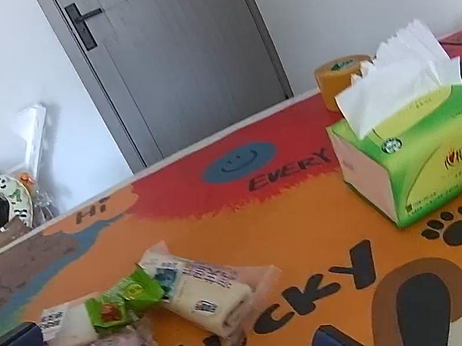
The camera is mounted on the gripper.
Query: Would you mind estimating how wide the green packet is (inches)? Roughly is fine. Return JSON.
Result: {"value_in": 1}
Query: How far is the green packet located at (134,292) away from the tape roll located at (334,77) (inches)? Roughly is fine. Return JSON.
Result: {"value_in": 14}
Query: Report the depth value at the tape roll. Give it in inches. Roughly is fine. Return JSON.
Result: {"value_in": 19}
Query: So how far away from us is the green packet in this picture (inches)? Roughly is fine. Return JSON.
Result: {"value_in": 13}
